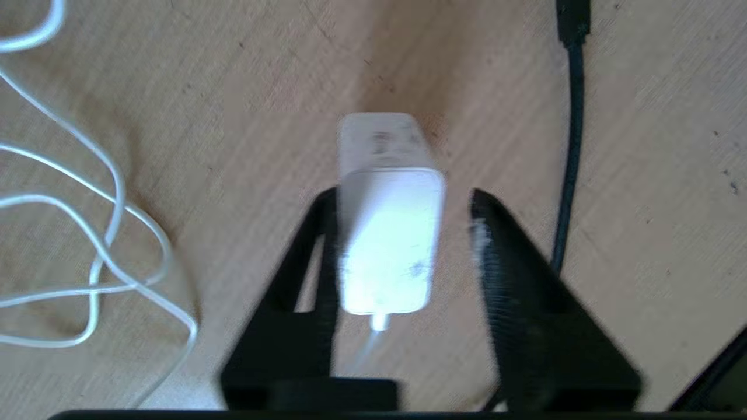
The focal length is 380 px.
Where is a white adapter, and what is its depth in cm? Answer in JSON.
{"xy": [393, 185], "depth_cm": 10.7}
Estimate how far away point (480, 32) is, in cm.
14.7
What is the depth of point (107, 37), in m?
0.135
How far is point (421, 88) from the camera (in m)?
0.151
